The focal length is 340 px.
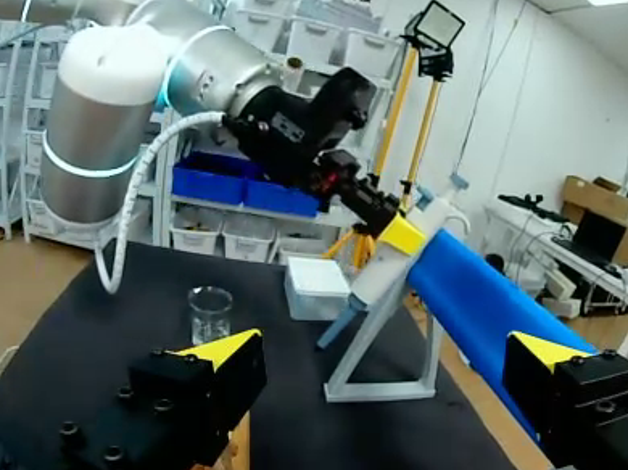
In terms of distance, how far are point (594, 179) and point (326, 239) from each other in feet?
9.473

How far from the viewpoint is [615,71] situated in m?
2.218

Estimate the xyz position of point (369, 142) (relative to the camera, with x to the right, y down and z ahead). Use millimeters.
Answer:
(357, -614, 2172)

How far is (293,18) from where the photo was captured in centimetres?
159.9

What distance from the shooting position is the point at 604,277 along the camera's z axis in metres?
1.209

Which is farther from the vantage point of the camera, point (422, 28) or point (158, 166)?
point (158, 166)

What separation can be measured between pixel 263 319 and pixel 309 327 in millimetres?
84

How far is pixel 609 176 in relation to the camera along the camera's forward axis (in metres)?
2.652

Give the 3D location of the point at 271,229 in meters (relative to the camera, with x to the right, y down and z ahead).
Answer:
(-0.282, -0.036, 2.228)

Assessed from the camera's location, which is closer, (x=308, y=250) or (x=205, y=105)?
(x=205, y=105)

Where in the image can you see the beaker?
[210, 317]

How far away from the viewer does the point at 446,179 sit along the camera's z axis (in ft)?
8.196

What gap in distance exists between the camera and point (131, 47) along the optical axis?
0.193 m

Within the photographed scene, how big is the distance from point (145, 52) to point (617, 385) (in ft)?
0.993

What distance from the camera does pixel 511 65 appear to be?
86.83 inches

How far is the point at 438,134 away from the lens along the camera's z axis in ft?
7.745

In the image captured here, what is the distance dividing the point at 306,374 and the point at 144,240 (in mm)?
1922
